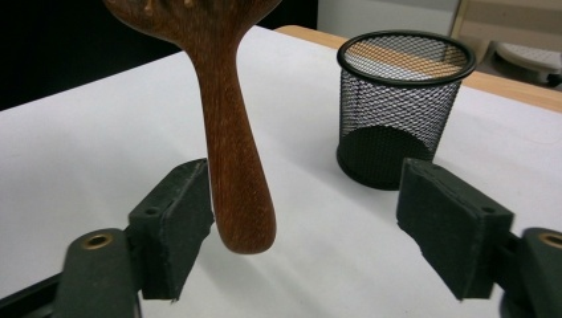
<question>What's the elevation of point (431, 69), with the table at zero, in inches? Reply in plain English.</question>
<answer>Its height is 3.1 inches.</answer>
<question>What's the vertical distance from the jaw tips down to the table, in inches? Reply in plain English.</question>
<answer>The drop is 4.0 inches.</answer>
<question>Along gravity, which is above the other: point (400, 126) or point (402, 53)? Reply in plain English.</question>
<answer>It's point (402, 53).</answer>
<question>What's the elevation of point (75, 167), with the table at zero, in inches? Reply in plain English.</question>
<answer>It's 0.0 inches up.</answer>
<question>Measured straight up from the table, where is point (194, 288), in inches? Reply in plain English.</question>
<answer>It's 0.0 inches up.</answer>
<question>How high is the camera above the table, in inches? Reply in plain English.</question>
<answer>The camera is at 7.1 inches.</answer>
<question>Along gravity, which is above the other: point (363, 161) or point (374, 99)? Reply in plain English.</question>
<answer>Point (374, 99) is higher.</answer>
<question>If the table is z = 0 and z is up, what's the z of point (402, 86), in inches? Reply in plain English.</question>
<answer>Its height is 3.7 inches.</answer>
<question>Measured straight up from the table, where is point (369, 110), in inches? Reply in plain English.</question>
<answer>It's 2.8 inches up.</answer>
